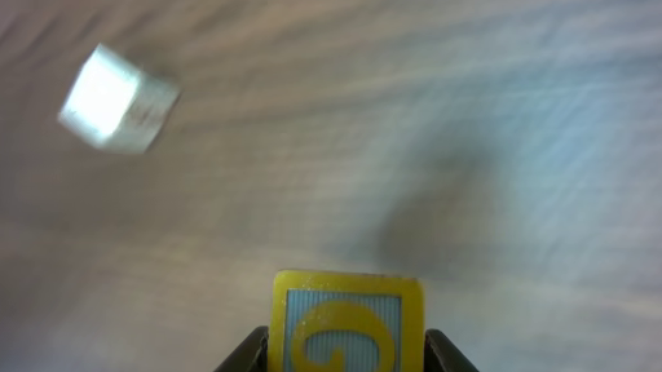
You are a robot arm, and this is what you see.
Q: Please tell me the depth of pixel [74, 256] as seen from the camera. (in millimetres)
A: 240
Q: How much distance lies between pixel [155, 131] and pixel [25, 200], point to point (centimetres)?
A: 10.3
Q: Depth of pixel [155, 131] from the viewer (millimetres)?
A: 219
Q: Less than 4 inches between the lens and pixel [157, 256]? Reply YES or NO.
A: NO.
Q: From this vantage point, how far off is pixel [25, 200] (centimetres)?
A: 25.2
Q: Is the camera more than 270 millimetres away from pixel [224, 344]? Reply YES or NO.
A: NO.
